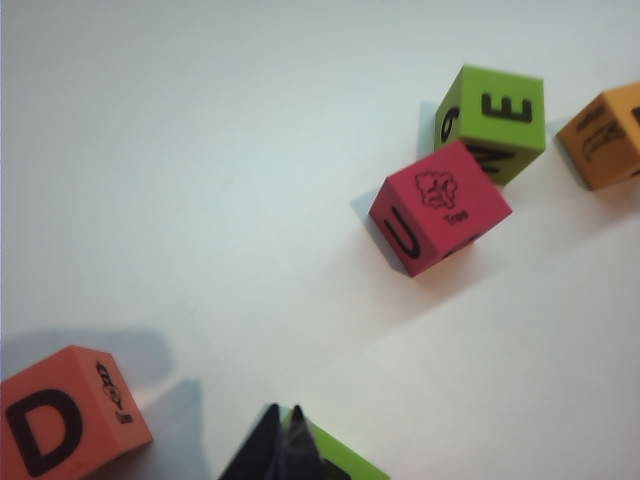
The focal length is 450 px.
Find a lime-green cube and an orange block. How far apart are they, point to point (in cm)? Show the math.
Lime-green cube: pixel (492, 110), depth ~ 26.7 cm
Orange block: pixel (72, 417), depth ~ 18.7 cm
Offset across the image ~ 25.0 cm
Depth offset = 26.7 - 18.7 = 8.0 cm
Total distance = sqrt(offset across the image**2 + depth offset**2) = sqrt(25.0**2 + 8.0**2) = 26.2 cm
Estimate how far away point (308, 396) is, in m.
0.249
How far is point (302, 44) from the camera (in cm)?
32.7
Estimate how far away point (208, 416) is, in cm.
24.0
